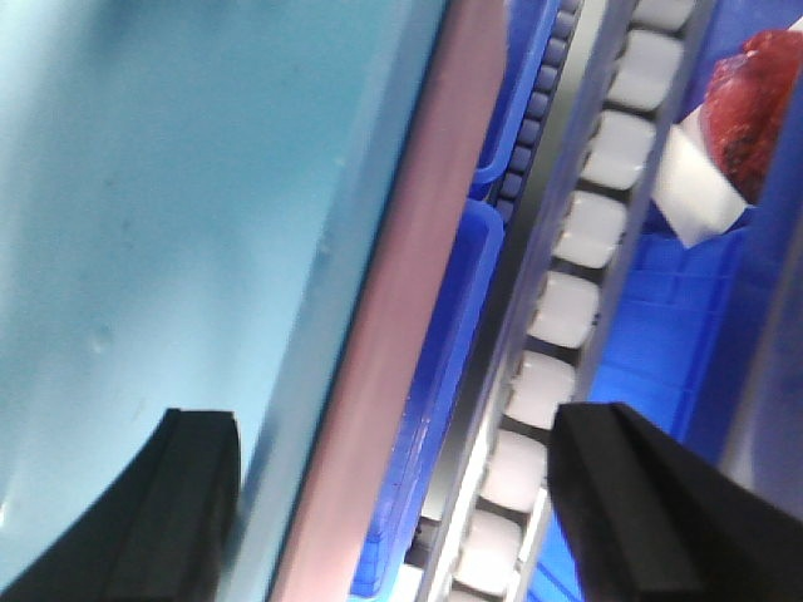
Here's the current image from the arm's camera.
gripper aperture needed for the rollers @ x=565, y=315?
Maybe 1.0 inches.

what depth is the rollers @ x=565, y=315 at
10.1 inches or so.

